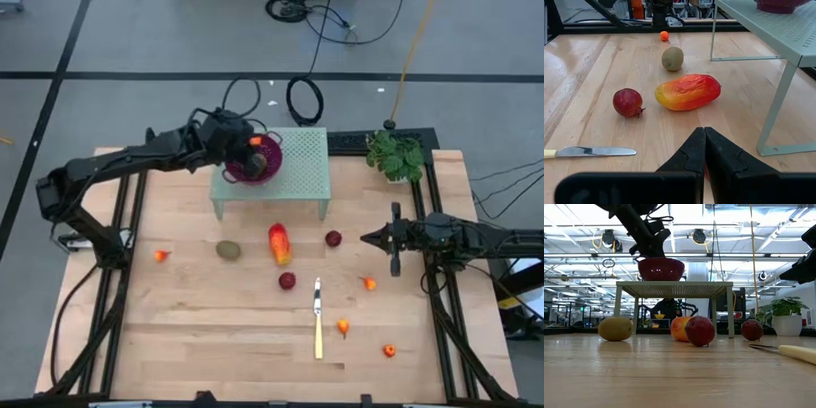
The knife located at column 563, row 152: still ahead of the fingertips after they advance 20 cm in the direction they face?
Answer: No
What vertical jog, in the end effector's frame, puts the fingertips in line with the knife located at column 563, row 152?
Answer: Down by 10.0 cm
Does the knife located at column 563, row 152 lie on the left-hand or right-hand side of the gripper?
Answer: Left
